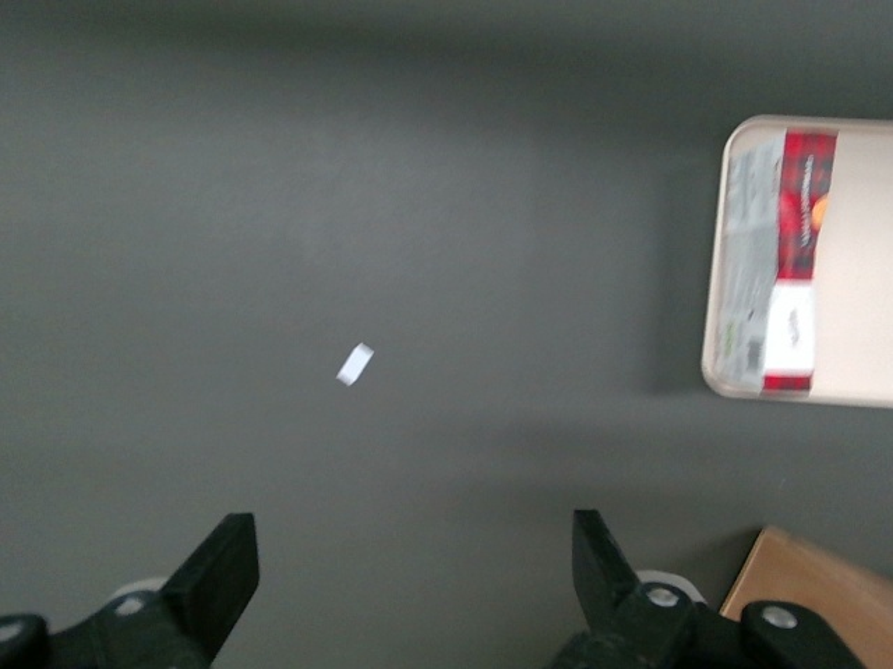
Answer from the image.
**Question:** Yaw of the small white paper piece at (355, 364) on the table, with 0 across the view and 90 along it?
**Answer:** approximately 56 deg

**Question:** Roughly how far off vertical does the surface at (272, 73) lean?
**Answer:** approximately 90 deg

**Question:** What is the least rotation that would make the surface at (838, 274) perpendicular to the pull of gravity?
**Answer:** approximately 0 deg

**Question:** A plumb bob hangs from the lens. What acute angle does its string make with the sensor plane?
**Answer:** approximately 85 deg

